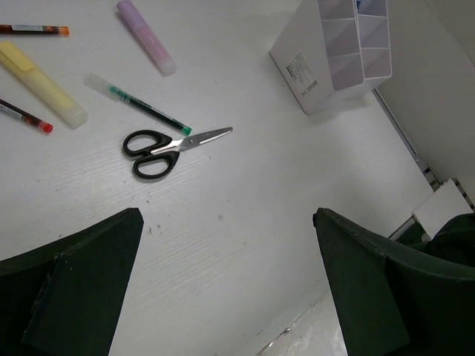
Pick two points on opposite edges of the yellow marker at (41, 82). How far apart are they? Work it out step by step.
True size ≈ 2.3 cm
Opposite edges: (33, 92), (47, 77)
Apparent size = sqrt((47 - 33)^2 + (92 - 77)^2) = 21 px
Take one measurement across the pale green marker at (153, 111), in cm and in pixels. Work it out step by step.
True size ≈ 14.3 cm
Opposite edges: (86, 77), (191, 130)
Apparent size = sqrt((191 - 86)^2 + (130 - 77)^2) = 118 px
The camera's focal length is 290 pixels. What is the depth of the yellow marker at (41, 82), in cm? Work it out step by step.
Depth = focal length * true size / apparent size = 290 * 2.3 / 21 = 31.8 cm
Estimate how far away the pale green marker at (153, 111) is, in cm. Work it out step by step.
Depth = focal length * true size / apparent size = 290 * 14.3 / 118 = 35.1 cm
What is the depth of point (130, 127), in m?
0.360
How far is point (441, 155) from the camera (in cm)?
65.1
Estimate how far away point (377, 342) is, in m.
0.086
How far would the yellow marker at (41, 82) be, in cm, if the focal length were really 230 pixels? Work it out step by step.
Depth = focal length * true size / apparent size = 230 * 2.3 / 21 = 25.2 cm
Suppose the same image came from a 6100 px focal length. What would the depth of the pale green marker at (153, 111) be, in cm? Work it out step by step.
Depth = focal length * true size / apparent size = 6100 * 14.3 / 118 = 739.2 cm
